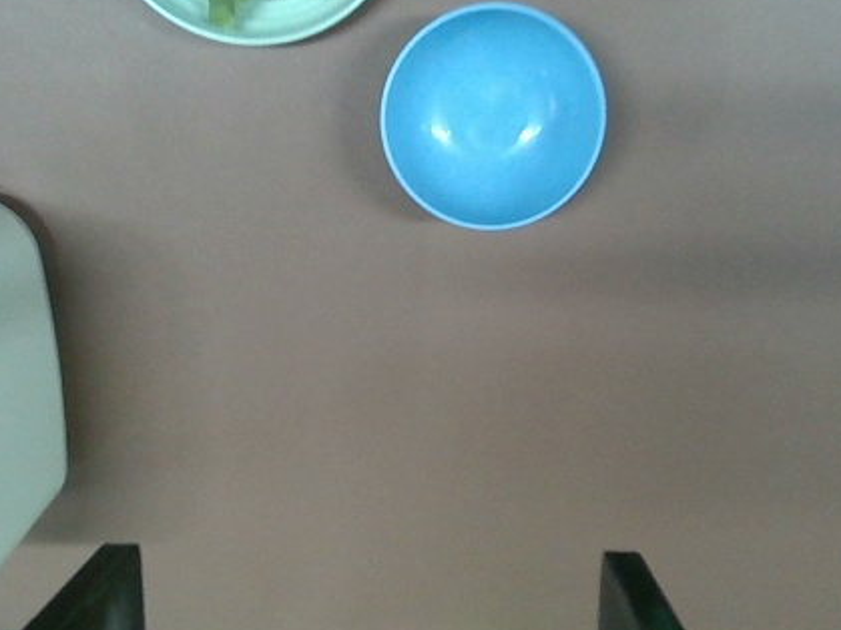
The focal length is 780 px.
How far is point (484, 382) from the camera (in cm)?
58.2
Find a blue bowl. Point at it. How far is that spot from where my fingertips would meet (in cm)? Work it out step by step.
Where the fingertips would meet: at (373, 593), depth ≈ 16.4 cm
Blue bowl: at (492, 109), depth ≈ 51.3 cm
Ahead = object depth − fingertip depth = 51.3 − 16.4 = 34.9 cm
Right of the fingertips ≈ 5.7 cm
Down from the fingertips ≈ -18.8 cm
Total distance = √(ahead² + right² + down²) = √(34.9² + 5.7² + (-18.8)²) = 40.0 cm
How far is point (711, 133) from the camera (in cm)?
52.2
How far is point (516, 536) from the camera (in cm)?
62.5
